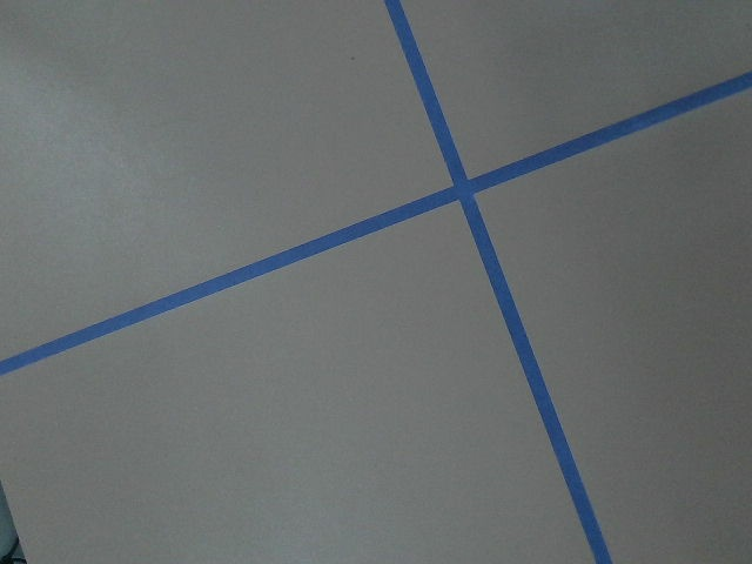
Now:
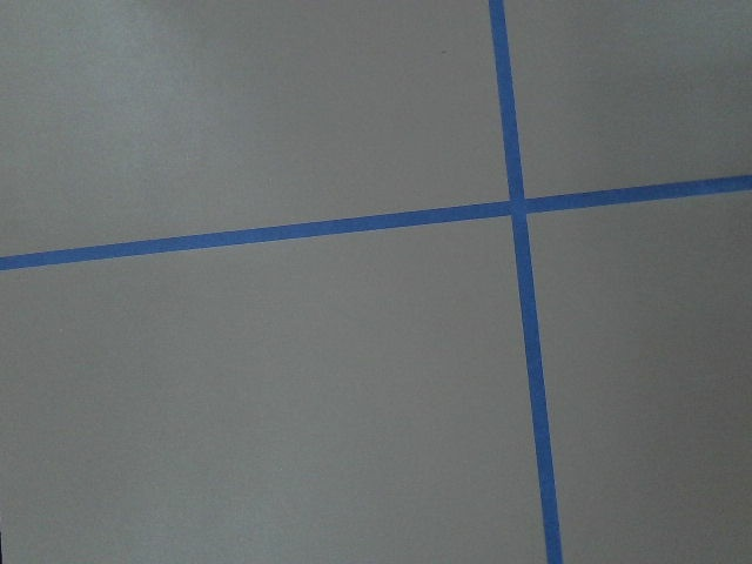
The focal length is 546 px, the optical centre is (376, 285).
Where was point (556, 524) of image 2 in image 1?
[581, 486]
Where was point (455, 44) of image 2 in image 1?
[361, 47]
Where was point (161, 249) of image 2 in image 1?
[133, 321]
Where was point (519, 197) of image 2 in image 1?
[462, 180]
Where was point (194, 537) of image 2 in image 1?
out of view
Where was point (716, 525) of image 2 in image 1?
[735, 448]
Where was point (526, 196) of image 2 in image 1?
[469, 177]
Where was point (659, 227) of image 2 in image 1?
[605, 173]
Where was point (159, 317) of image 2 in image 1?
[148, 387]
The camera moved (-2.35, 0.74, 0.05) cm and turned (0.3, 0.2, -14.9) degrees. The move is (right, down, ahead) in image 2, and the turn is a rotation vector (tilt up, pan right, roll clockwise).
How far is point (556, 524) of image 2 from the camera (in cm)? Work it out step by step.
Same point in image 1: (581, 486)
Lens distortion: small
With the camera's turn undone = (581, 486) rotated by (-0.3, -0.2, 14.9) degrees = (520, 535)
Parallax in x = 520 − 556 = -36 px
Pixels from centre = 520 − 376 = 144 px
Depth = (focal length × move right − pixels from centre × move ahead) / parallax = (546 × (-2.35) − 144 × 0.05) / (-36) = (-1283.1 − 7.2) / (-36) = -1290.3 / (-36) = 35.8 cm
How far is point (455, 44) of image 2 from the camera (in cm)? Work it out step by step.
Same point in image 1: (361, 47)
Lens distortion: small
With the camera's turn undone = (361, 47) rotated by (-0.3, -0.2, 14.9) degrees = (420, 54)
Parallax in x = 420 − 455 = -35 px
Pixels from centre = 420 − 376 = 44 px
Depth = (focal length × move right − pixels from centre × move ahead) / parallax = (546 × (-2.35) − 44 × 0.05) / (-35) = (-1283.1 − 2.2) / (-35) = -1285.3 / (-35) = 36.7 cm
